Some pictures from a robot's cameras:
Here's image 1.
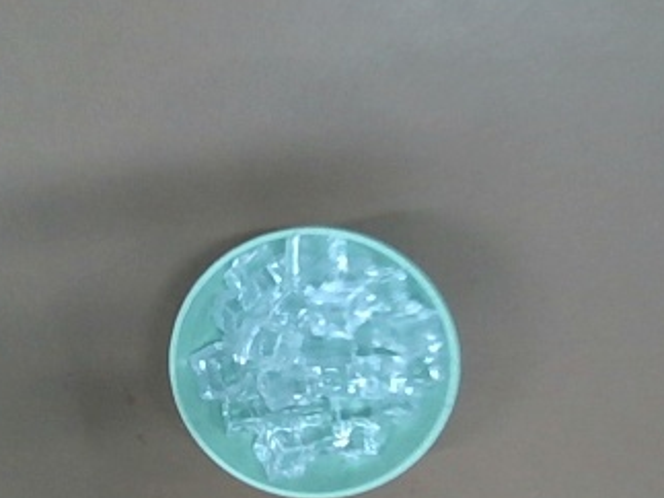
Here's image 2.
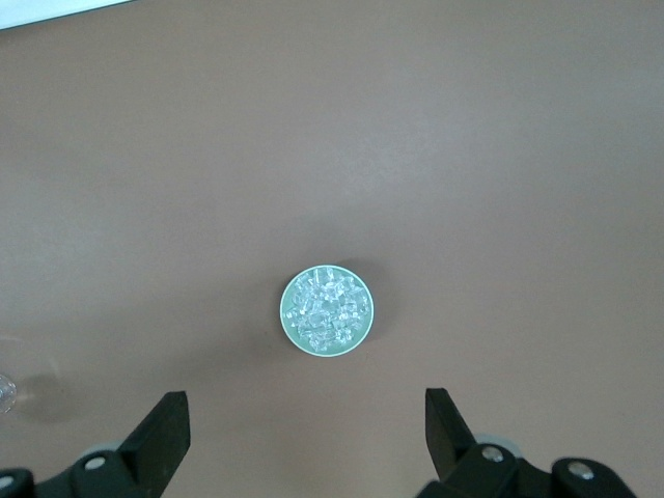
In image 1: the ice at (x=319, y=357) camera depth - 15.0 inches
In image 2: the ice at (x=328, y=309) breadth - 4.6 inches
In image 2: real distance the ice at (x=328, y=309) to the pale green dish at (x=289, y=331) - 2.5 inches
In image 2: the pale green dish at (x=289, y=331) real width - 5.3 inches
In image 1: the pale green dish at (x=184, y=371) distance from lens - 14.6 inches
